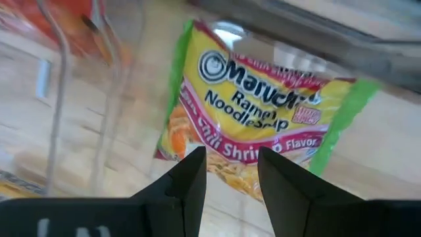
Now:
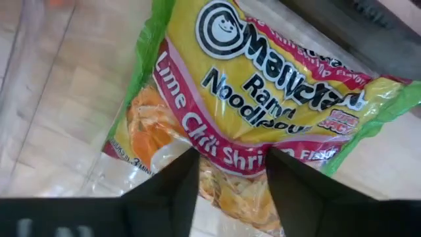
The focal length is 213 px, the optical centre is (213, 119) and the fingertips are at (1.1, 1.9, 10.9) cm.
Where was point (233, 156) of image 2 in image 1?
[233, 150]
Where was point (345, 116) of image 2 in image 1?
[309, 111]
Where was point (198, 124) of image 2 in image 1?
[206, 127]
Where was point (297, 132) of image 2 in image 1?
[280, 129]
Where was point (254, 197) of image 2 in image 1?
[250, 176]
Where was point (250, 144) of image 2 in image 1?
[245, 141]
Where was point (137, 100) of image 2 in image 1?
[172, 115]
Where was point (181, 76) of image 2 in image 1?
[192, 96]
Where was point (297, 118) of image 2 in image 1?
[279, 118]
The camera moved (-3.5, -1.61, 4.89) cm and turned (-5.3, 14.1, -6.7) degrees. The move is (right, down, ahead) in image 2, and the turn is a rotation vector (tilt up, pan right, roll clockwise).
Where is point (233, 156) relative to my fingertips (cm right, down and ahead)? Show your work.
Match in image 1: (233, 150)
Lens distortion: small
Without the rotation = (233, 150) rotated by (5.3, -14.1, 6.7) degrees = (178, 129)
Shift in x = 178 − 233 = -55 px
Pixels from centre = 178 − 213 = -35 px
Depth = (focal length × move right − pixels from centre × move ahead) ÷ shift = (213 × (-3.5) − (-35) × 4.89) ÷ (-55) = (-745.5 − (-171.15)) ÷ (-55) = -574.35 ÷ (-55) = 10.4 cm
Right of the camera = (x − centre x) × depth ÷ focal length = (233 − 213) × 10.4 ÷ 213 = 1.0 cm
Down from the camera = (y − centre y) × depth ÷ focal length = (156 − 119) × 10.4 ÷ 213 = 1.8 cm
Offset = (right, down, depth) − fingertips = (1.0, 1.8, 10.4) − (1.1, 1.9, 10.9) = (-0.1, -0.1, -0.5) cm
Between the fingers? yes
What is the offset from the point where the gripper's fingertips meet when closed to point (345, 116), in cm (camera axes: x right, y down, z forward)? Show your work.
Match in image 1: (309, 111)
Lens distortion: small
Without the rotation = (309, 111) rotated by (5.3, -14.1, 6.7) degrees = (253, 100)
Shift in x = 253 − 345 = -92 px
Pixels from centre = 253 − 213 = 40 px
Depth = (focal length × move right − pixels from centre × move ahead) ÷ shift = (213 × (-3.5) − 40 × 4.89) ÷ (-92) = (-745.5 − 195.6) ÷ (-92) = -941.1 ÷ (-92) = 10.2 cm
Right of the camera = (x − centre x) × depth ÷ focal length = (345 − 213) × 10.2 ÷ 213 = 6.3 cm
Down from the camera = (y − centre y) × depth ÷ focal length = (116 − 119) × 10.2 ÷ 213 = -0.1 cm
Offset = (right, down, depth) − fingertips = (6.3, -0.1, 10.2) − (1.1, 1.9, 10.9) = (5.2, -2.0, -0.7) cm
Between the fingers? no
